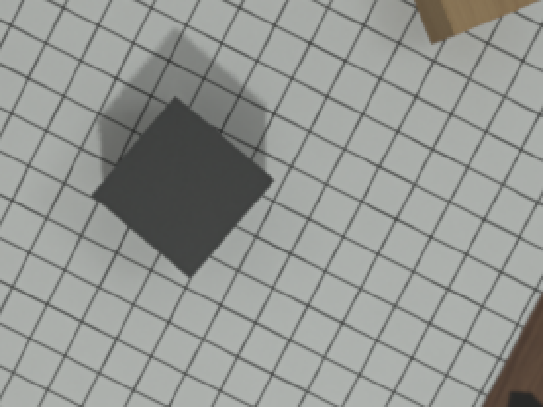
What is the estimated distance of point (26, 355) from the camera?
1.422 feet

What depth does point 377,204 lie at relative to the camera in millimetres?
441

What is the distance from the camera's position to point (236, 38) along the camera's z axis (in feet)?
1.415

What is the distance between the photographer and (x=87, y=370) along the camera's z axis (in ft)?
1.431

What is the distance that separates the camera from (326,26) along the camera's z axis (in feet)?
1.424

